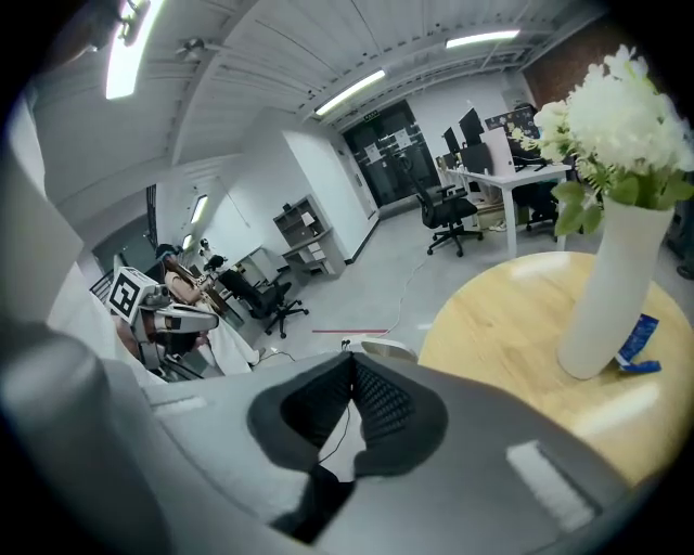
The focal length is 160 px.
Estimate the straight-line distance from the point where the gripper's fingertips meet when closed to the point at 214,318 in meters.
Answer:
0.26

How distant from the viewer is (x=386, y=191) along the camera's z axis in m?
4.30

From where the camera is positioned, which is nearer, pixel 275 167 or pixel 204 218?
pixel 275 167

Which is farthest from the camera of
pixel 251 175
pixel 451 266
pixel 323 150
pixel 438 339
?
pixel 323 150

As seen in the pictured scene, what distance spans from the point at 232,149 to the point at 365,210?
309.6 centimetres

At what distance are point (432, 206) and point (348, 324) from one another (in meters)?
1.47

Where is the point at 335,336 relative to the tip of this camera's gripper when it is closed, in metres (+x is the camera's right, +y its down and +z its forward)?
(-0.142, 0.553, 1.369)

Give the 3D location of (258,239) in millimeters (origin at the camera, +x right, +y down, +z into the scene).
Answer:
(-1987, -712, 3198)

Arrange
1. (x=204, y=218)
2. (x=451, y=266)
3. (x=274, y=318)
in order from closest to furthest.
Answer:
1. (x=451, y=266)
2. (x=274, y=318)
3. (x=204, y=218)

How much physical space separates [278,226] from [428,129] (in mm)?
4144

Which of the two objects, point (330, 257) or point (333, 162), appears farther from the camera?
point (333, 162)

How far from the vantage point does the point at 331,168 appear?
9.234ft

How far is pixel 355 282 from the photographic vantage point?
218.5 centimetres

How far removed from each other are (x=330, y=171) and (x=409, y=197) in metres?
2.39

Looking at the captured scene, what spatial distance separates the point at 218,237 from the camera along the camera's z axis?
3.78 meters

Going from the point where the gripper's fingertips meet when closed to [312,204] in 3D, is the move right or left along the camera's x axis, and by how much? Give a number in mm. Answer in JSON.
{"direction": "left", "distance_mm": 574}

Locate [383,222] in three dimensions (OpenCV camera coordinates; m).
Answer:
(0.828, -1.289, 4.120)

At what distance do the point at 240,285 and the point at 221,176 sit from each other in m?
2.88

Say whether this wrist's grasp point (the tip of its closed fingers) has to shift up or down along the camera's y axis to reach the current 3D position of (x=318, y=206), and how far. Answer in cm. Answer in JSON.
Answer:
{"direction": "up", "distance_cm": 106.2}

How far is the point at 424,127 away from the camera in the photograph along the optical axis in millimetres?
3007

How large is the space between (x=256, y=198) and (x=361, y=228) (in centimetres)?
215.1

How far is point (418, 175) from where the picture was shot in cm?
376.5

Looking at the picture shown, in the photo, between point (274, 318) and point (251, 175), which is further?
point (251, 175)

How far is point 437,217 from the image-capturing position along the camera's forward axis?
60.95 inches

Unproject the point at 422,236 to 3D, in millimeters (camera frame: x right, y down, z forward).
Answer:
(1087, -544, 2370)

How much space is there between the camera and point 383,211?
4494mm

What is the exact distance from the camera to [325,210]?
243.1cm
